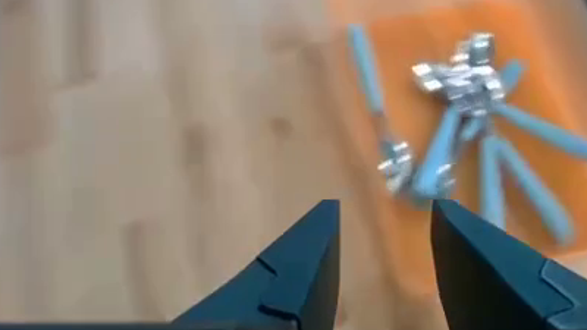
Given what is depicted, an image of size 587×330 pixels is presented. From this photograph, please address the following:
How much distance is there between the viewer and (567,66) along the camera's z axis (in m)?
0.350

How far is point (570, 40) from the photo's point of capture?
342mm

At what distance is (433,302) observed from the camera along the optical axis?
31.2 cm

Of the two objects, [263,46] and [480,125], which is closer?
[480,125]

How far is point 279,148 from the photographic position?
0.365 metres

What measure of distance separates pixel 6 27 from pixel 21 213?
173mm

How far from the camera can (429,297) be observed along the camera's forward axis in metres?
0.314

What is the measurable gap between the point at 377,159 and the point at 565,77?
165mm

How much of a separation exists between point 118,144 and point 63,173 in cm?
4.2

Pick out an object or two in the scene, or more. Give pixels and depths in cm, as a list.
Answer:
- pale blue-handled silver utensils (473, 134): 34.6 cm

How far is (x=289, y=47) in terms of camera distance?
0.402m

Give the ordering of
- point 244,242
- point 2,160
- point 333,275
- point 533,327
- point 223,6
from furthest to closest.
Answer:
point 223,6 > point 2,160 > point 244,242 > point 333,275 > point 533,327

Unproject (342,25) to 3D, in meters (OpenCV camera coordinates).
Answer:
(0.043, -0.120, 0.405)

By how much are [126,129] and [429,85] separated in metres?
0.236

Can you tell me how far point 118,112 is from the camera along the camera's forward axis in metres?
0.389

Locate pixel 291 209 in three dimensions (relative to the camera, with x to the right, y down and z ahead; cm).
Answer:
(0.0, 3.1, 34.6)

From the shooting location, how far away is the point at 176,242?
0.344 metres

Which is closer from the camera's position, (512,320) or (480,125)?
(512,320)
